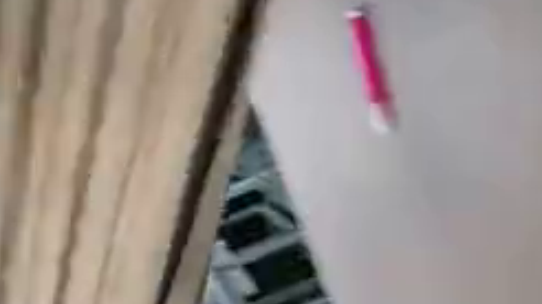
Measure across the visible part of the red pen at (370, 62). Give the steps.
Actual size ≈ 13.0 cm
Opposite edges: (357, 7), (387, 131)
Size in pixels = √((387 - 357)² + (131 - 7)²) = 128 px
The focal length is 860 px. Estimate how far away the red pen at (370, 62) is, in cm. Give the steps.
Distance from the camera = focal length · actual size / size in pixels = 860 · 13.0 / 128 = 87.3 cm
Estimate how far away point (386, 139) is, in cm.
88.7
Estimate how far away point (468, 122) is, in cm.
67.4
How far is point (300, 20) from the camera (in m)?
1.022
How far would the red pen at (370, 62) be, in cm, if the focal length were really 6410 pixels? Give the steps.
Distance from the camera = focal length · actual size / size in pixels = 6410 · 13.0 / 128 = 651.0 cm
